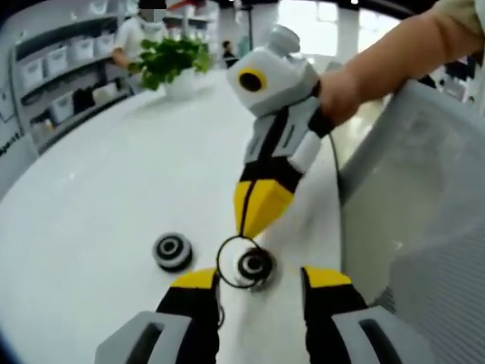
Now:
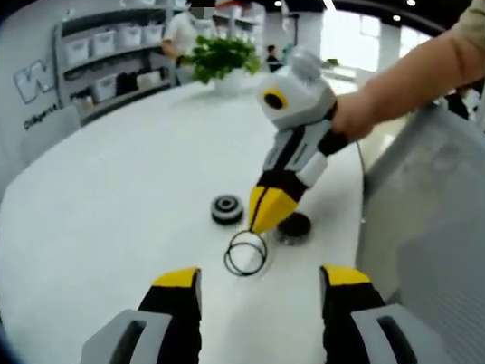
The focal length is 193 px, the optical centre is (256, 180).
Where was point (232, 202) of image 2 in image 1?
[175, 244]
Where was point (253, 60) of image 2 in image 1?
[204, 58]
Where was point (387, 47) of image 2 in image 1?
[346, 31]
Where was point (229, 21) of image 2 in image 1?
[182, 21]
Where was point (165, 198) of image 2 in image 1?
[110, 238]
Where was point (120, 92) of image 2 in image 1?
[78, 110]
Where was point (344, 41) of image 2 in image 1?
[301, 29]
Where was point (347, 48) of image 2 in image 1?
[305, 35]
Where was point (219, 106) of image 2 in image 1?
[169, 112]
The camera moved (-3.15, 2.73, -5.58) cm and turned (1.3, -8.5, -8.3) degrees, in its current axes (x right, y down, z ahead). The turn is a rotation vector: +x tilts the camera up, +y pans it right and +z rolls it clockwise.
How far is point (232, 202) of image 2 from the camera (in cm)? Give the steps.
Match in image 1: (175, 244)
Lens distortion: too large to triangulate
Depth by eye ~ 24.4 cm
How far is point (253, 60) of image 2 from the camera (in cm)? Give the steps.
Match in image 1: (204, 58)
Lens distortion: too large to triangulate
Depth by eye ~ 75.0 cm
